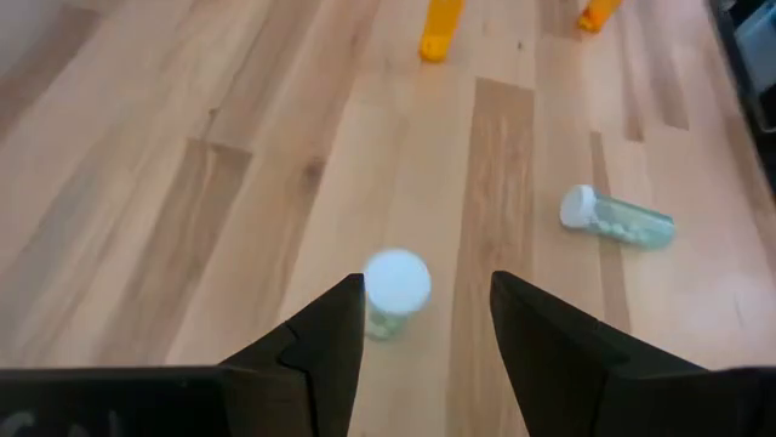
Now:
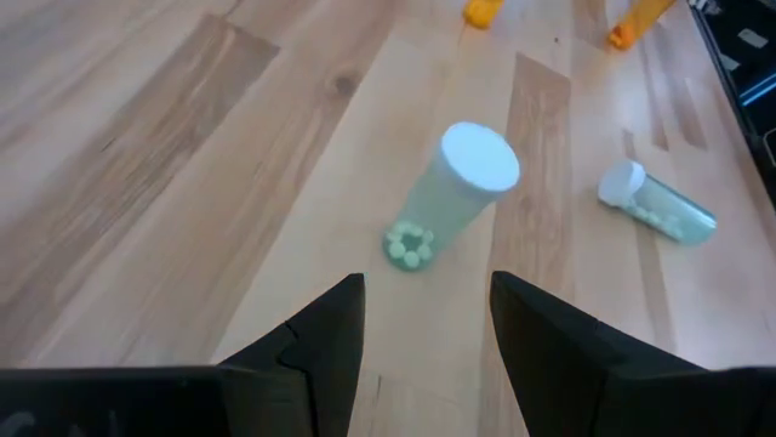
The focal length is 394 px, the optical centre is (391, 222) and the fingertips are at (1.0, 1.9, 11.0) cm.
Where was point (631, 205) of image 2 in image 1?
[593, 222]
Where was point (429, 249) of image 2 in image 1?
[395, 320]
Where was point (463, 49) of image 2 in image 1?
[420, 93]
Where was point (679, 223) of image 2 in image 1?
[642, 231]
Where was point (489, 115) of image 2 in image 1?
[448, 162]
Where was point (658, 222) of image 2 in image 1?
[623, 233]
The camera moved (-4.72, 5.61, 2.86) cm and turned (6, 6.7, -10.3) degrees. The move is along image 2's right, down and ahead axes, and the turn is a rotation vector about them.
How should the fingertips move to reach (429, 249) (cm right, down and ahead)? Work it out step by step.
Same point in image 1: (395, 320)
Lens distortion: small
With the camera's turn undone = (395, 320) rotated by (-6, -6.7, 10.3) degrees = (326, 361)
Disparity in y = 361 - 249 = 112 px
Pixels from centre = 361 - 222 = 139 px
Depth = (focal length · move down - pixels from centre · move ahead) / disparity = (394 · 5.61 - 139 · 2.86) / 112 = (2210.34 - 397.54) / 112 = 1812.8 / 112 = 16.2 cm
Right of the camera = (x - centre x) · depth / focal length = (429 - 391) · 16.2 / 394 = 1.6 cm
Down from the camera = (y - centre y) · depth / focal length = (249 - 222) · 16.2 / 394 = 1.1 cm
Offset = (right, down, depth) - fingertips = (1.6, 1.1, 16.2) - (1.0, 1.9, 11.0) = (0.6, -0.8, 5.2) cm
Between the fingers? no
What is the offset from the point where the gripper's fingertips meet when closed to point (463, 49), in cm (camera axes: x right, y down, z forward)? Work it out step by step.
Same point in image 1: (420, 93)
Lens distortion: small
With the camera's turn undone = (420, 93) rotated by (-6, -6.7, 10.3) degrees = (392, 141)
Disparity in y = 141 - 49 = 92 px
Pixels from centre = 141 - 222 = -81 px
Depth = (focal length · move down - pixels from centre · move ahead) / disparity = (394 · 5.61 - (-81) · 2.86) / 92 = (2210.34 - (-231.66)) / 92 = 2442 / 92 = 26.5 cm
Right of the camera = (x - centre x) · depth / focal length = (463 - 391) · 26.5 / 394 = 4.8 cm
Down from the camera = (y - centre y) · depth / focal length = (49 - 222) · 26.5 / 394 = -11.6 cm
Offset = (right, down, depth) - fingertips = (4.8, -11.6, 26.5) - (1.0, 1.9, 11.0) = (3.8, -13.5, 15.5) cm
Between the fingers? no
